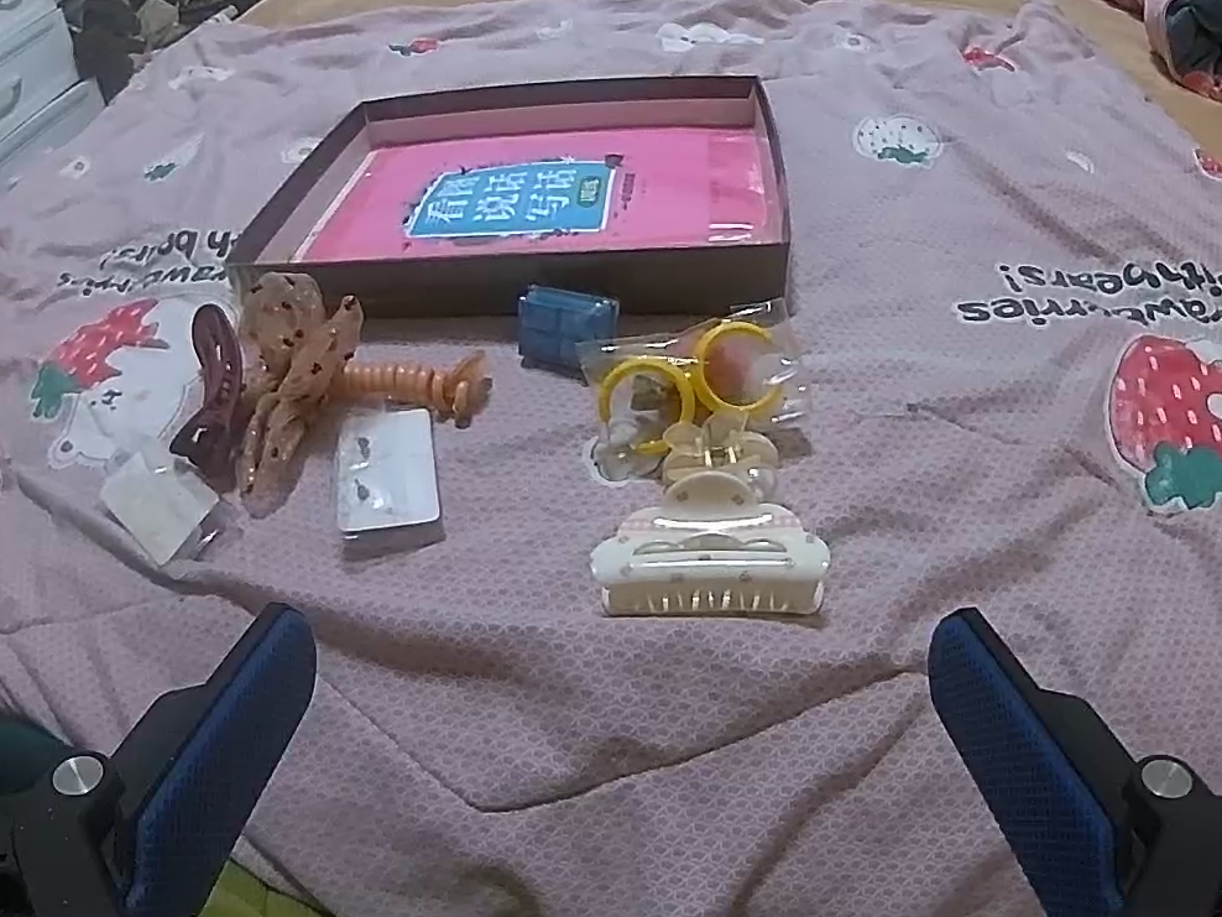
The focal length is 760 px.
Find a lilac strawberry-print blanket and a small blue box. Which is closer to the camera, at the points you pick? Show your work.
Lilac strawberry-print blanket: at (1098, 415), depth ~ 28.7 cm
Small blue box: at (555, 321), depth ~ 34.0 cm
Depths: 28.7 < 34.0
Closer: lilac strawberry-print blanket
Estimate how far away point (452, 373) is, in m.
0.325
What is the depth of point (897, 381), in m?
0.316
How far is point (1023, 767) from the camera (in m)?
0.078
